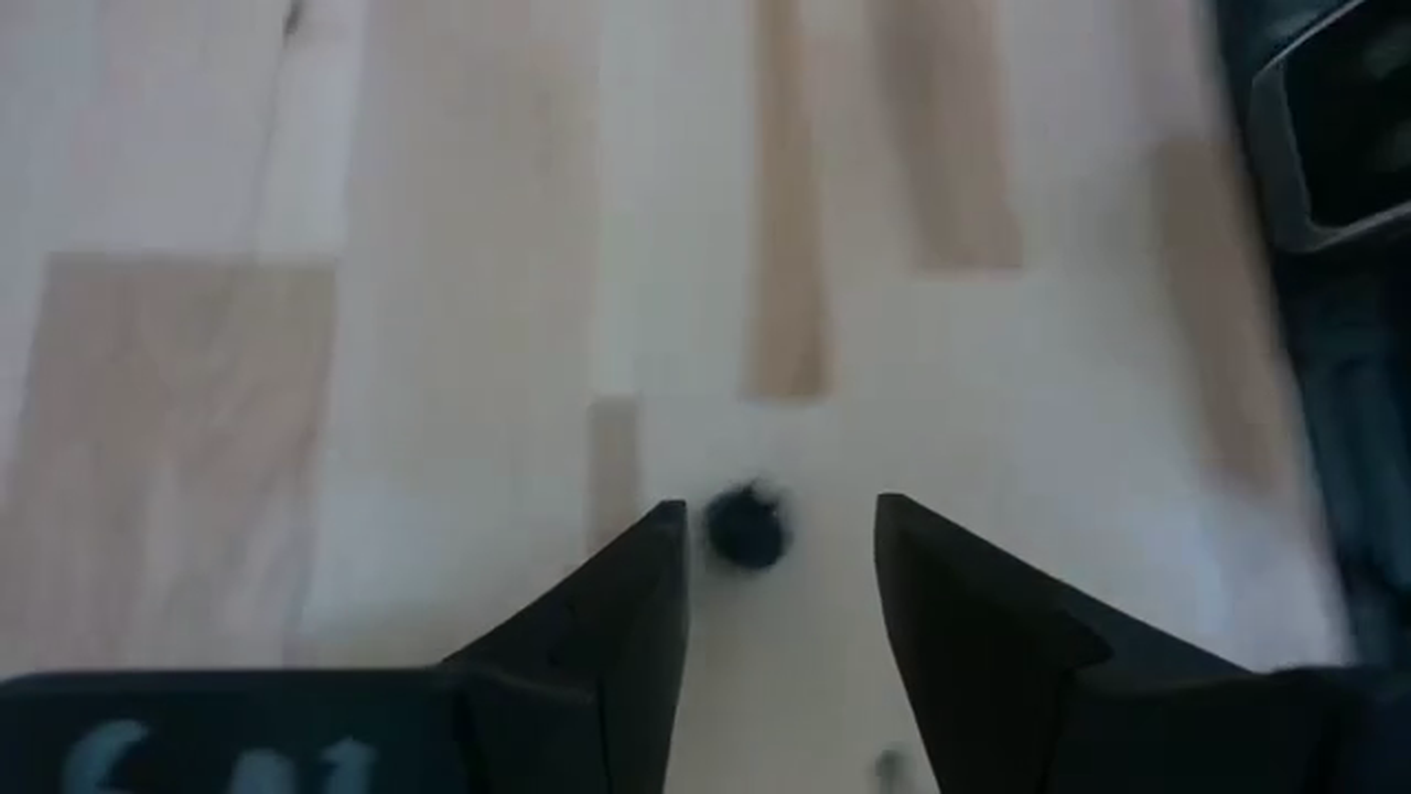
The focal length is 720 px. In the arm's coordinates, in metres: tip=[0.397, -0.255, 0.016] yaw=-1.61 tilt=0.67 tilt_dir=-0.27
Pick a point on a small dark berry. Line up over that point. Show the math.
Small dark berry: at (748, 530)
Where the gripper would land: (756, 540)
Error right in the image ≈ -0.002 m
Error up in the image ≈ 0.002 m
Image right, in the arm's axes = (cos(yaw), sin(yaw)) = (cos(-1.61), sin(-1.61)) = (-0.039, -0.999)
Image up, in the arm's axes = (-sin(yaw), cos(yaw)) = (0.999, -0.039)
Move = error right × image right + error up × image up = -0.002 × (-0.039, -0.999) + 0.002 × (0.999, -0.039) = (0.002, 0.002) m
Target = tip + move = (0.397, -0.255) + (0.002, 0.002) = (0.399, -0.253) m
Distance to move = √(0.002² + 0.002²) = 0.003 m
Lined up to begin with (within 0.02 m)? 0.003 < 0.02, so yes
